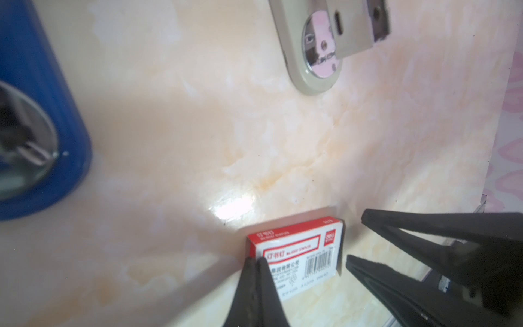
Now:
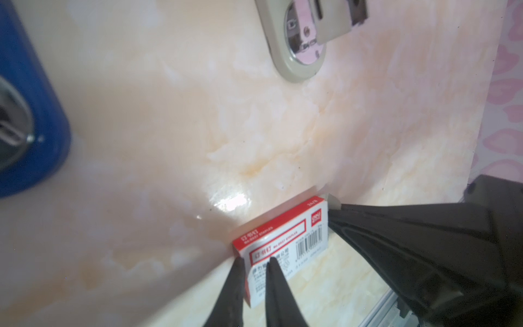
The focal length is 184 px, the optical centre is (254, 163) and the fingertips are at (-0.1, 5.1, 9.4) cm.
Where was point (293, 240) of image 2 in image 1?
[305, 254]
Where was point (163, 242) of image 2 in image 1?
[177, 255]
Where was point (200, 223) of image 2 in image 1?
[214, 236]
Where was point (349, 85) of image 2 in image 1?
[364, 96]
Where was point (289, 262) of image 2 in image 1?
[297, 277]
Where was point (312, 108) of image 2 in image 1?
[326, 120]
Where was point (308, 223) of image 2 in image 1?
[321, 240]
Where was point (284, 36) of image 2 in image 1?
[301, 50]
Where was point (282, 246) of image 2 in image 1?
[294, 255]
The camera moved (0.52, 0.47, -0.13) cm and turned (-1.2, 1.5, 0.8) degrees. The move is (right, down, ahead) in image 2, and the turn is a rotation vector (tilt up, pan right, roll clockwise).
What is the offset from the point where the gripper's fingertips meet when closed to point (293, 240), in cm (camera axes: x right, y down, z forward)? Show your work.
In image 1: (305, 254)
Lens distortion: small, but non-square pixels can throw off triangulation
Depth by eye: about 11.6 cm
Right of the camera: about 2.5 cm
Down from the camera: about 4.6 cm
Offset = (right, down, depth) - fingertips = (2.5, 4.6, 11.6) - (-0.1, 5.1, 9.4) = (2.6, -0.5, 2.2) cm
Between the fingers? no
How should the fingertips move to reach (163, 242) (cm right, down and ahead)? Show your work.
In image 1: (177, 255)
Lens distortion: small
Corrected for the turn = (177, 255) rotated by (1.2, -1.5, -0.8) degrees = (173, 252)
Parallax in x = 173 - 163 = 10 px
Pixels from centre = 173 - 254 = -81 px
Depth = (focal length * move right - pixels from centre * move ahead) / parallax = (184 * 0.52 - (-81) * (-0.13)) / 10 = (95.68 - 10.53) / 10 = 85.15 / 10 = 8.5 cm
Right of the camera: about -4.2 cm
Down from the camera: about 3.4 cm
Offset = (right, down, depth) - fingertips = (-4.2, 3.4, 8.5) - (-0.1, 5.1, 9.4) = (-4.1, -1.7, -0.9) cm
Between the fingers? no
